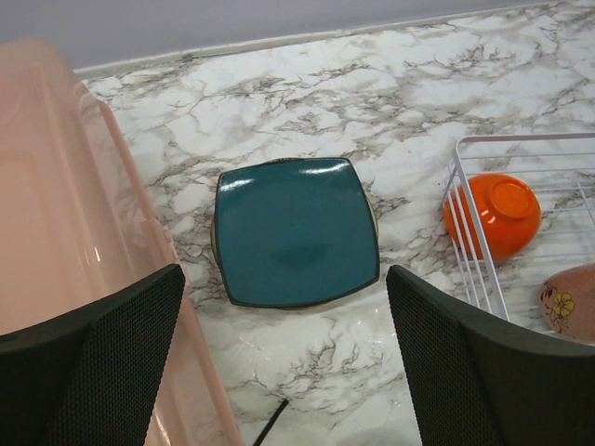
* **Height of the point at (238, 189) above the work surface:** 0.042 m
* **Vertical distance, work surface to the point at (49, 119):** 0.211 m
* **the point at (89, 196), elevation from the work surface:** 0.204 m
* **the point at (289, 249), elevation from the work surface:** 0.034 m
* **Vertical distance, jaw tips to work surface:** 0.290 m
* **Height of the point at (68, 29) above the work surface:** 0.057 m
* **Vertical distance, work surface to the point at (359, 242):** 0.040 m
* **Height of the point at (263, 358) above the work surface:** 0.000 m
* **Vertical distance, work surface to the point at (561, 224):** 0.000 m
